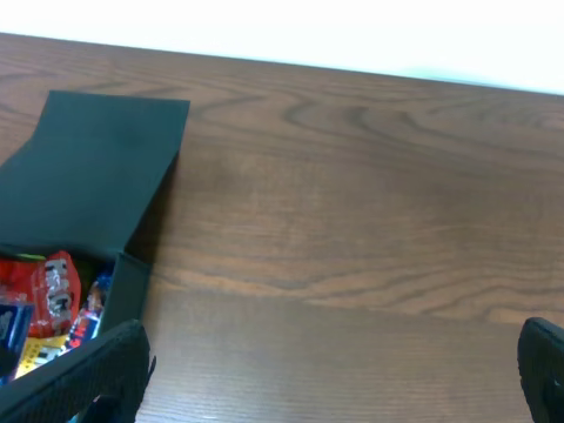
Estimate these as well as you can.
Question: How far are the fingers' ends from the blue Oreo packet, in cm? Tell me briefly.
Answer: From the fingertips, the distance to the blue Oreo packet comes to 36.2 cm.

